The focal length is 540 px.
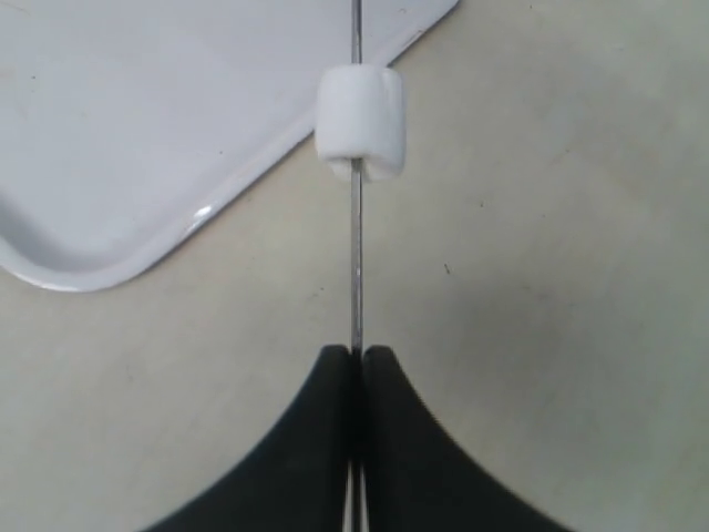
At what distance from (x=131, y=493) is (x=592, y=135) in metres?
0.261

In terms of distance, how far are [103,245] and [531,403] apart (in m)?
0.174

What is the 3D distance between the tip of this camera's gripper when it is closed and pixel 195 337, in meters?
0.093

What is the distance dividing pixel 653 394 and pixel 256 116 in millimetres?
207

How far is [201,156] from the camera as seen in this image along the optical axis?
0.714 ft

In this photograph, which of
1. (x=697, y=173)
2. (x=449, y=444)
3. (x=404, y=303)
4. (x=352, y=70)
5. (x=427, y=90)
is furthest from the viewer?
(x=697, y=173)

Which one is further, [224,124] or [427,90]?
[427,90]

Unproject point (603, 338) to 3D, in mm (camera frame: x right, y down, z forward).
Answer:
(110, 43, 241)

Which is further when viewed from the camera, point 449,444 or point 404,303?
point 404,303

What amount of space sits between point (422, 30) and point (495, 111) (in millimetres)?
54

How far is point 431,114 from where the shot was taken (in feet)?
0.854

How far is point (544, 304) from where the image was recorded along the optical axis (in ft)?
0.784

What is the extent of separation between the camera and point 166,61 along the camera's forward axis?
228 millimetres

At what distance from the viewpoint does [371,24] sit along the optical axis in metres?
0.269

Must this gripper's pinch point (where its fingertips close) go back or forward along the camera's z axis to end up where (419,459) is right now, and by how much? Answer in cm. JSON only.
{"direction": "back", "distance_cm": 4.5}

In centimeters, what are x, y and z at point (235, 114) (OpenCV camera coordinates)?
(-4.9, -5.3, 22.9)

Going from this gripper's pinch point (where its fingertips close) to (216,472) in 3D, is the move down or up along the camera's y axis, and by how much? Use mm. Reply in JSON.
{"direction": "down", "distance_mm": 43}

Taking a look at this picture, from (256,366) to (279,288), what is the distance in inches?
1.19

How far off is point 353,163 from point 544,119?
20.1 cm

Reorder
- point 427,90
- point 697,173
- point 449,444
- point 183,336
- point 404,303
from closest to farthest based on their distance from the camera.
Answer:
point 449,444 → point 183,336 → point 404,303 → point 427,90 → point 697,173

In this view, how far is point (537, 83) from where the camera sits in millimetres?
288

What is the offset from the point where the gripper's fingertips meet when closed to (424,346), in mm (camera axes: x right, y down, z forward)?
(27, 10, 97)

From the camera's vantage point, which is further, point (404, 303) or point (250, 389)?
point (404, 303)

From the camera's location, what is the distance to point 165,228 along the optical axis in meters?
0.199

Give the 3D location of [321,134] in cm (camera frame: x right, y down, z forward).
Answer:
(-0.6, -2.1, 10.9)

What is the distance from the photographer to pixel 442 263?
0.232m

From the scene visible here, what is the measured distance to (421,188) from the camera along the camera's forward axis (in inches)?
9.57
